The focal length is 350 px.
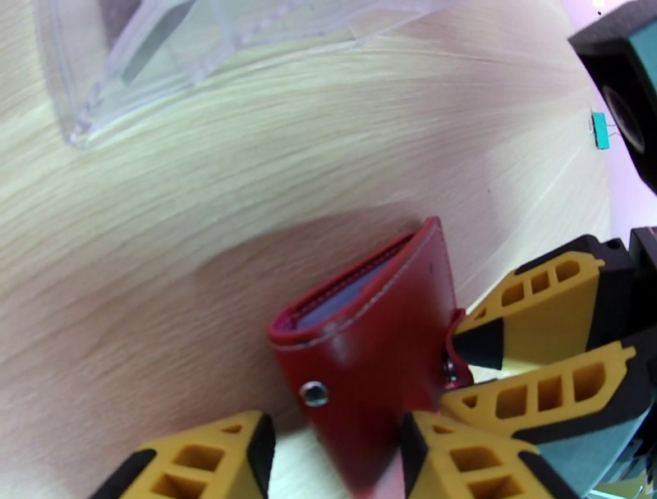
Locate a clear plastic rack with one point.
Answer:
(205,49)

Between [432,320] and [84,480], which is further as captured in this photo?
[432,320]

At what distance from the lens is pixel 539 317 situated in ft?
0.338

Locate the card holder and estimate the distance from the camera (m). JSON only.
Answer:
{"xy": [369, 345], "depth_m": 0.084}

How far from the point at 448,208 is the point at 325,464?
11.0cm

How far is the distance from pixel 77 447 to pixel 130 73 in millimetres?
98

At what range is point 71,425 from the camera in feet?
0.197

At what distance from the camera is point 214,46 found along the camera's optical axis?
74mm

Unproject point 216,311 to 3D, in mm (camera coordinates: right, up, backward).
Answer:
(-29, -14, -84)

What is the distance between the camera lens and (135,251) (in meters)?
0.071

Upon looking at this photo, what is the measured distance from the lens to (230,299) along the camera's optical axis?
86 mm

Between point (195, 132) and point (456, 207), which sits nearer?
point (195, 132)

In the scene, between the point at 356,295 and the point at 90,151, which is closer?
the point at 90,151

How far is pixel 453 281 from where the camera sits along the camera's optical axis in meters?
0.139

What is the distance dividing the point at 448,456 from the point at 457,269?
0.295ft

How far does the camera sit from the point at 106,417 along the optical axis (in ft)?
0.217

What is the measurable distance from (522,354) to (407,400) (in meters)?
0.052

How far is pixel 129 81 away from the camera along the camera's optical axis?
0.064 meters

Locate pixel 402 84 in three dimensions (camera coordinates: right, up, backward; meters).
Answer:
(0.026, 0.063, -0.114)
